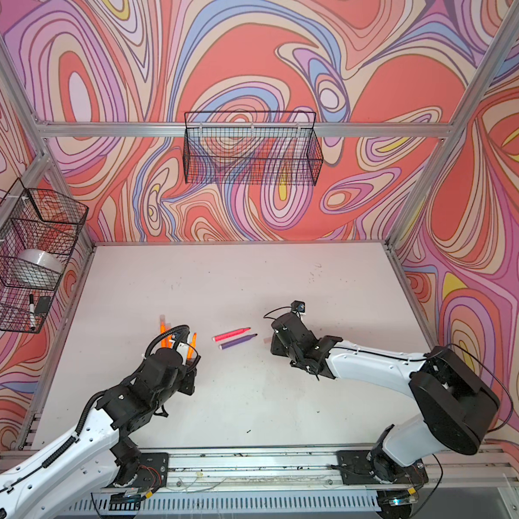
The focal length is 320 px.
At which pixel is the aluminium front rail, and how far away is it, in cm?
(278, 468), 75.9 cm
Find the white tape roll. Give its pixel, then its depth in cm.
(41, 261), 74.7 cm
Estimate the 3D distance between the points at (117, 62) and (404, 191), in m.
0.99
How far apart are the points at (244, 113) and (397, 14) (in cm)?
42.4
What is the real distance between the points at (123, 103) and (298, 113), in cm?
50.1
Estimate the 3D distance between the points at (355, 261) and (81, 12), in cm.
110.2
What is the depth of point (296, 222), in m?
1.22
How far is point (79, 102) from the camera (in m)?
0.88
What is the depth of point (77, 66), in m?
0.81
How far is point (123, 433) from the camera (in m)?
0.55
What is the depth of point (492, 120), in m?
0.82
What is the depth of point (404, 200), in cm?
115.6
